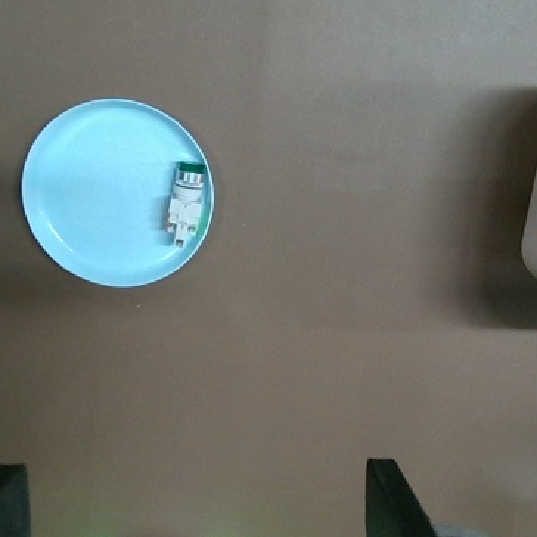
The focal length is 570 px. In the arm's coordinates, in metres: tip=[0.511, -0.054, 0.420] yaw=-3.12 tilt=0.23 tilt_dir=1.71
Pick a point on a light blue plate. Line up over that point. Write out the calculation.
Light blue plate: pixel (102, 163)
Spot straight below the gripper: (212, 192)
Gap right in the image: about -0.106 m
Gap up in the image: about 0.029 m
Image right, in the arm's axes = (cos(yaw), sin(yaw)) = (cos(-3.12), sin(-3.12)) = (-1.000, -0.022)
Image up, in the arm's axes = (-sin(yaw), cos(yaw)) = (0.022, -1.000)
Move = gap right * image right + gap up * image up = -0.106 * (-1.000, -0.022) + 0.029 * (0.022, -1.000) = (0.107, -0.027) m
Target = tip + move = (0.511, -0.054) + (0.107, -0.027) = (0.618, -0.081) m
Distance to move = sqrt(0.107^2 + (-0.027)^2) = 0.110 m
Lined up to begin with (within 0.02 m)? 0.110 >= 0.02, so no
